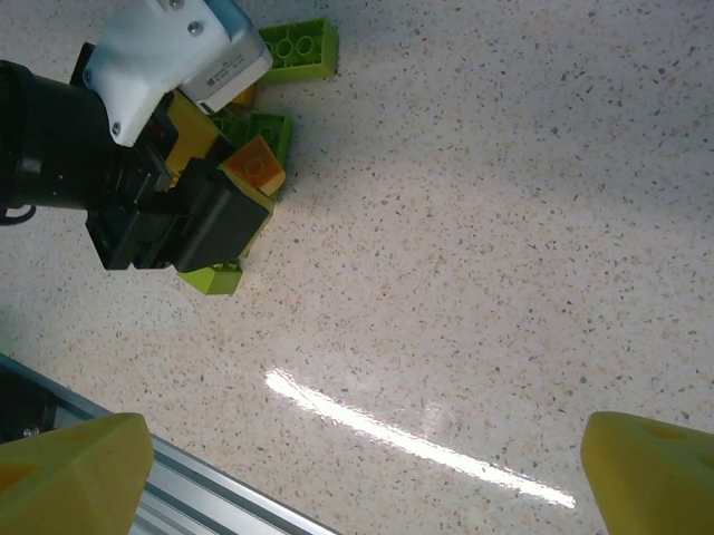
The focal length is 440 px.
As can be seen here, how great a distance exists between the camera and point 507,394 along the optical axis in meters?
0.260

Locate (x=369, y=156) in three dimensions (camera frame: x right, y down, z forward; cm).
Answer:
(0.8, -7.8, 29.6)

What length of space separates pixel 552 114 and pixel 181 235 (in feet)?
0.721

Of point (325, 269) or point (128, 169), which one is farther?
point (325, 269)

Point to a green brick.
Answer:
(296, 50)

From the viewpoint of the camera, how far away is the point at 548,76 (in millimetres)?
254

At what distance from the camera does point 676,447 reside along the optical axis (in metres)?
0.072

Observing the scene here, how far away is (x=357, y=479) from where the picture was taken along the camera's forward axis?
29.5cm

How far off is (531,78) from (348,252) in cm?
15.6

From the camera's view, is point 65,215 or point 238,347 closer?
point 238,347

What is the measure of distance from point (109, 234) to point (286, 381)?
0.162m

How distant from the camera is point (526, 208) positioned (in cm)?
25.8

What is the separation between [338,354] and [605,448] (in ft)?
0.744

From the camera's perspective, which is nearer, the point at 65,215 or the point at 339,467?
the point at 339,467

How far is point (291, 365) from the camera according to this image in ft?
1.038

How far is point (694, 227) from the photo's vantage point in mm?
226

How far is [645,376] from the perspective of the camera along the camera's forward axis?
0.233m

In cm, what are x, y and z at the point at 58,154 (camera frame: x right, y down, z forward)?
(-12.2, -4.8, 17.6)
